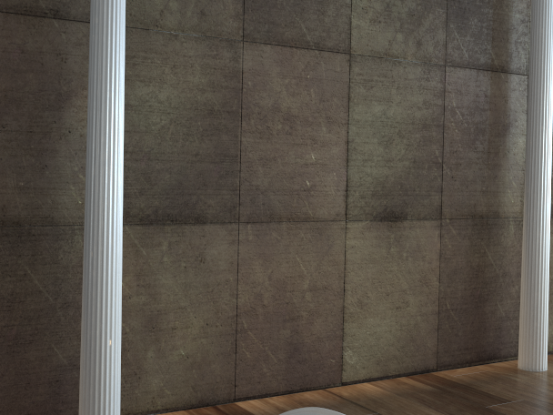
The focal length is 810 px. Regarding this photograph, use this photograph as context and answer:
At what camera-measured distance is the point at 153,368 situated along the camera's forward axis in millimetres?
4302

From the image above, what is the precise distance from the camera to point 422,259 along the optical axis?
516 centimetres

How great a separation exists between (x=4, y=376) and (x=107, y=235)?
84 centimetres

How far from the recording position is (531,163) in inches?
208

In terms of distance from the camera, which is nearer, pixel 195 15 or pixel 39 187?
pixel 39 187

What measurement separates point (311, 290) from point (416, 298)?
0.80m

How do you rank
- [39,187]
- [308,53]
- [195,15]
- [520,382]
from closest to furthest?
1. [39,187]
2. [195,15]
3. [308,53]
4. [520,382]

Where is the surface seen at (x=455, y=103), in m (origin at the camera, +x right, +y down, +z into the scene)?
(1.18, -0.69, 5.23)

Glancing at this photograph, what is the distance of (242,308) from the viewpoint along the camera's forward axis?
454 centimetres

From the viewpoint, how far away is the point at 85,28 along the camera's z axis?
403cm

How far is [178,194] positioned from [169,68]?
661mm

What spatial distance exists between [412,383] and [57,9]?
9.76ft

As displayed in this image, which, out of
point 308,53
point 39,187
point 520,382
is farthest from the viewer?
point 520,382

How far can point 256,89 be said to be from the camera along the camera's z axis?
178 inches

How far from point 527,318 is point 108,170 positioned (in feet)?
9.90

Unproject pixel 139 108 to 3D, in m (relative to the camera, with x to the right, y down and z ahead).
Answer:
(-0.70, -0.51, 4.18)

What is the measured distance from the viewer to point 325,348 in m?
4.83

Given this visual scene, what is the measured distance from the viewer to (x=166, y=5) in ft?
13.9

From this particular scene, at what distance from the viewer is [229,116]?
443cm

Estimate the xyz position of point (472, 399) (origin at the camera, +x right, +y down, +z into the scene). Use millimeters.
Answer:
(1137, 1110, 4650)

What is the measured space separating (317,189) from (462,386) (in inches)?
59.5

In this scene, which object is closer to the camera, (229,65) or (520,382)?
(229,65)

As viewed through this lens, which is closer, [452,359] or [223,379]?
[223,379]
